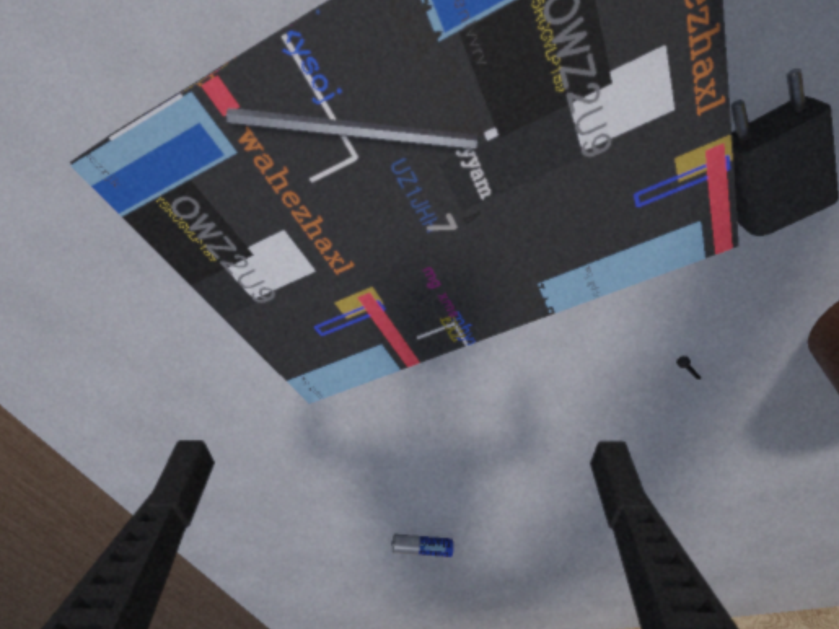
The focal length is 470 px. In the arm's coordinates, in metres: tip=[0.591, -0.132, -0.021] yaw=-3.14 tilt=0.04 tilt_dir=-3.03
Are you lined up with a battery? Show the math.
Battery: pixel (422, 545)
Where the gripper would land: (402, 289)
Gap right in the image ~ 0.008 m
Gap up in the image ~ -0.273 m
Image right, in the arm's axes = (cos(yaw), sin(yaw)) = (cos(-3.14), sin(-3.14)) = (-1.000, -0.002)
Image up, in the arm's axes = (-sin(yaw), cos(yaw)) = (0.002, -1.000)
Move = gap right * image right + gap up * image up = 0.008 * (-1.000, -0.002) + (-0.273) * (0.002, -1.000) = (-0.009, 0.273) m
New position = tip + move = (0.591, -0.132) + (-0.009, 0.273) = (0.582, 0.141) m
Length of the move = sqrt((-0.009)**2 + 0.273**2) = 0.273 m
Lined up (within 0.02 m)? 0.273 >= 0.02, so no
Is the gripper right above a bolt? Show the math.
Bolt: pixel (686, 365)
Where the gripper would land: (402, 289)
Gap right in the image ~ 0.157 m
Gap up in the image ~ -0.074 m
Image right, in the arm's axes = (cos(yaw), sin(yaw)) = (cos(-3.14), sin(-3.14)) = (-1.000, -0.002)
Image up, in the arm's axes = (-sin(yaw), cos(yaw)) = (0.002, -1.000)
Move = gap right * image right + gap up * image up = 0.157 * (-1.000, -0.002) + (-0.074) * (0.002, -1.000) = (-0.157, 0.074) m
New position = tip + move = (0.591, -0.132) + (-0.157, 0.074) = (0.434, -0.058) m
Length of the move = sqrt((-0.157)**2 + 0.074**2) = 0.174 m
Lined up (within 0.02 m)? 0.174 >= 0.02, so no
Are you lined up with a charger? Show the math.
Charger: pixel (784, 162)
Where the gripper would land: (402, 289)
Gap right in the image ~ 0.146 m
Gap up in the image ~ 0.048 m
Image right, in the arm's axes = (cos(yaw), sin(yaw)) = (cos(-3.14), sin(-3.14)) = (-1.000, -0.002)
Image up, in the arm's axes = (-sin(yaw), cos(yaw)) = (0.002, -1.000)
Move = gap right * image right + gap up * image up = 0.146 * (-1.000, -0.002) + 0.048 * (0.002, -1.000) = (-0.146, -0.048) m
New position = tip + move = (0.591, -0.132) + (-0.146, -0.048) = (0.445, -0.180) m
Length of the move = sqrt((-0.146)**2 + (-0.048)**2) = 0.154 m
Lined up (within 0.02 m)? 0.154 >= 0.02, so no
